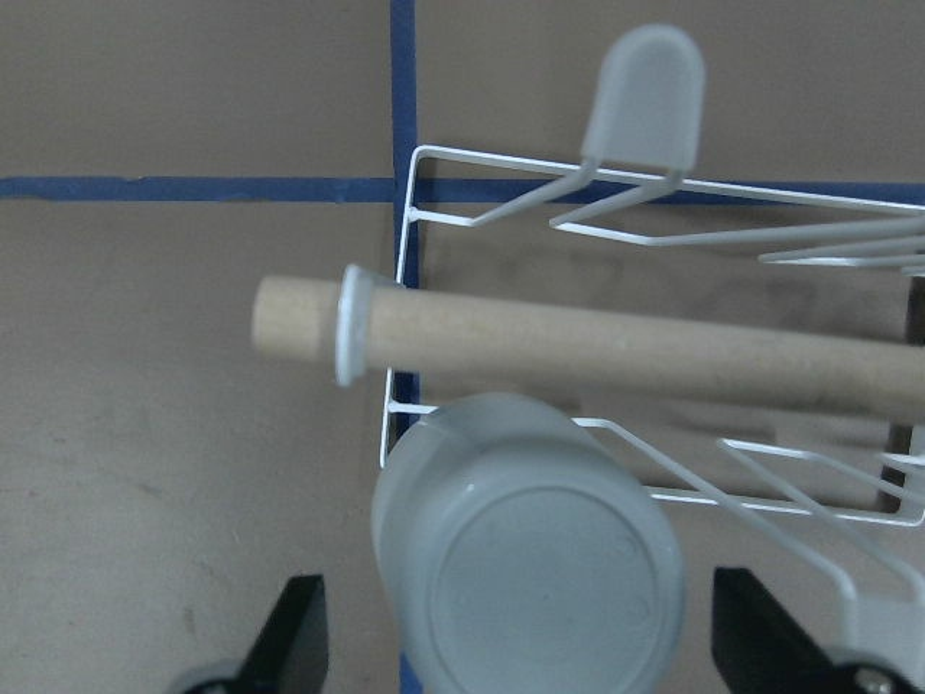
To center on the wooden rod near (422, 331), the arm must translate left.
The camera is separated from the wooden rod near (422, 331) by 10.6 centimeters.
